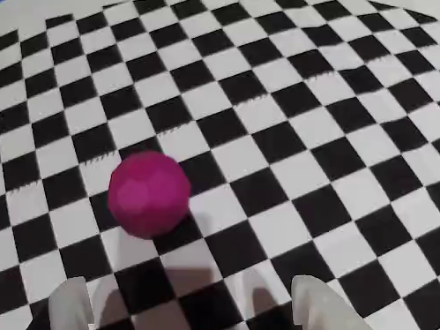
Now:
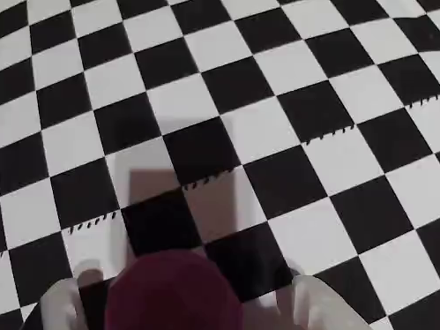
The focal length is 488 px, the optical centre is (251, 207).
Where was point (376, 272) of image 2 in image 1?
[281, 175]
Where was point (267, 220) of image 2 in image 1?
[211, 149]
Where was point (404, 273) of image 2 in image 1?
[301, 175]
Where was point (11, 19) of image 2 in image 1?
[35, 44]
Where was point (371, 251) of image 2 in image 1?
[278, 163]
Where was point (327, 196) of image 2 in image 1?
[249, 134]
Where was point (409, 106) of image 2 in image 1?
[307, 80]
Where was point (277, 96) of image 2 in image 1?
[217, 81]
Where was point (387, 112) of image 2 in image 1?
[291, 85]
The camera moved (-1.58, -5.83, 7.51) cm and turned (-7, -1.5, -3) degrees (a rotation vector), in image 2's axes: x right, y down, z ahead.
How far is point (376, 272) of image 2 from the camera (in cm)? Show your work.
Same point in image 1: (281, 175)
Lens distortion: too large to triangulate
Depth by eye: about 13.6 cm
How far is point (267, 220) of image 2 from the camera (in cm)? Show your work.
Same point in image 1: (211, 149)
Lens distortion: small
With the camera's turn undone = (211, 149) rotated by (7, 1.5, 3) degrees = (228, 86)
Parallax in y = 86 - 220 = -134 px
Pixels from centre = 86 - 207 = -121 px
Depth = (focal length * move down - pixels from centre * move ahead) / parallax = (488 * (-5.83) - (-121) * 7.51) / (-134) = (-2845.04 - (-908.71)) / (-134) = -1936.33 / (-134) = 14.5 cm
